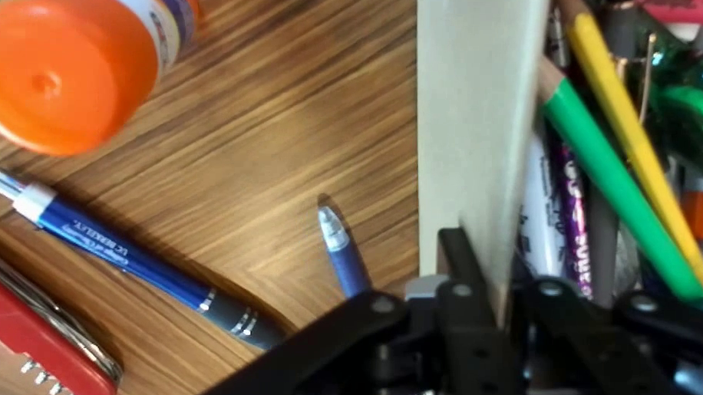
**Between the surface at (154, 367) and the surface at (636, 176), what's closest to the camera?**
surface at (636, 176)

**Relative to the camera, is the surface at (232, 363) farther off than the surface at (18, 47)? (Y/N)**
Y

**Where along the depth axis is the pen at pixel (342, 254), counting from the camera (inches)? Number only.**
9.2

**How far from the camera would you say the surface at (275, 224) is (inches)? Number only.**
9.0

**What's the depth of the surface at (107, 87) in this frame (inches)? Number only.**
4.0

